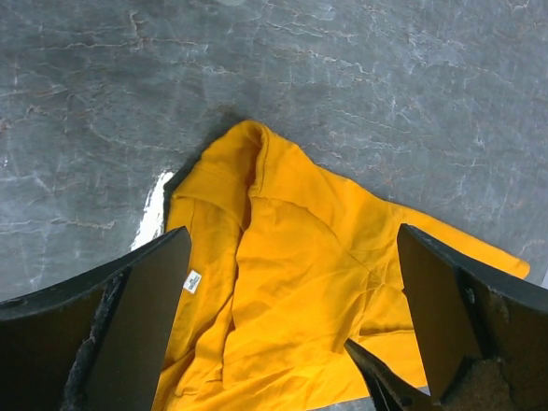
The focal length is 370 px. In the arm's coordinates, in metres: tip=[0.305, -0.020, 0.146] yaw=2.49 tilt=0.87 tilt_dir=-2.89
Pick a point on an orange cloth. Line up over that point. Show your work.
Orange cloth: pixel (294, 257)
Spot straight below the gripper: (185, 181)
Offset right in the image ≈ 0.090 m
Offset up in the image ≈ -0.081 m
Image right, in the arm's axes = (cos(yaw), sin(yaw)) = (cos(2.49), sin(2.49)) = (-0.795, 0.606)
Image up, in the arm's axes = (-sin(yaw), cos(yaw)) = (-0.606, -0.795)
Move = offset right × image right + offset up × image up = 0.090 × (-0.795, 0.606) + (-0.081) × (-0.606, -0.795) = (-0.022, 0.119) m
New position = tip + move = (0.305, -0.020) + (-0.022, 0.119) = (0.283, 0.099) m
Distance to move = √((-0.022)² + 0.119²) = 0.121 m
Already lined up (within 0.02 m)? 0.121 ≥ 0.02, so no
